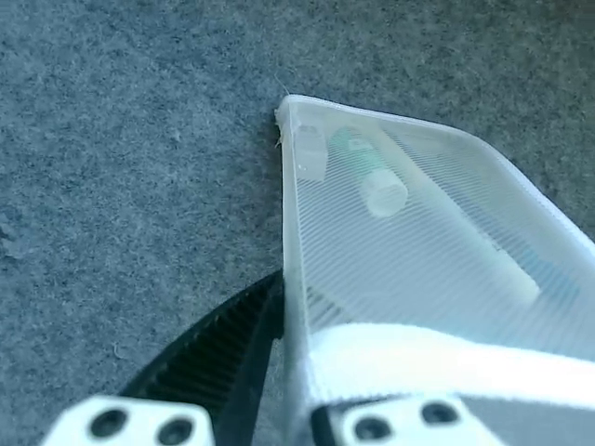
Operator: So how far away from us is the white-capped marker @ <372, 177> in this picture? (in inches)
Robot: 9.6
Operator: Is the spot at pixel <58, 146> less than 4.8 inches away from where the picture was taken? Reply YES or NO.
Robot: NO
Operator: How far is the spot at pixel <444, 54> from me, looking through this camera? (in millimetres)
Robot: 279
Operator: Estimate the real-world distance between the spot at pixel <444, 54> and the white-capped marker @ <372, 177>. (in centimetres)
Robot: 10.7
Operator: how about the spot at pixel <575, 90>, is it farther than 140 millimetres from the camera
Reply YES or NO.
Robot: YES
